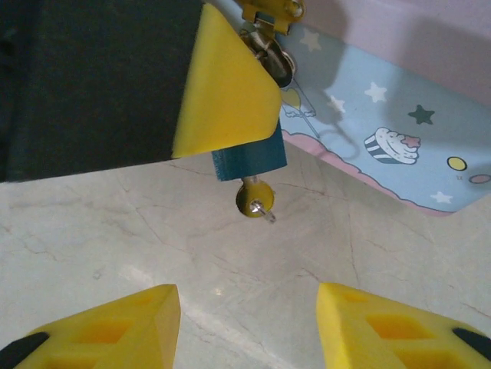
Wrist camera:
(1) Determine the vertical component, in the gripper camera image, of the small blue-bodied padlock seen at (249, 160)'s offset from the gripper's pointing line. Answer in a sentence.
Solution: In the gripper frame, the vertical correction needed to align with the small blue-bodied padlock seen at (249, 160) is 1.5 inches up.
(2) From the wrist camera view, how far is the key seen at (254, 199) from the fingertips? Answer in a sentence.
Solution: Measured from the fingertips, the key seen at (254, 199) is 1.3 inches away.
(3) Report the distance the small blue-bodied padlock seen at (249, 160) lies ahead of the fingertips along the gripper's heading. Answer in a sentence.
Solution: Only counting the approach direction, the small blue-bodied padlock seen at (249, 160) is forward of the fingertip plane by 0.9 inches.
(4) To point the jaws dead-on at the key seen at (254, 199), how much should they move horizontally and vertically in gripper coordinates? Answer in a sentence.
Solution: In the tool frame, pointing the fingers straight at the key seen at (254, 199) calls for a shift of 0.1 inches right and 0.9 inches up.
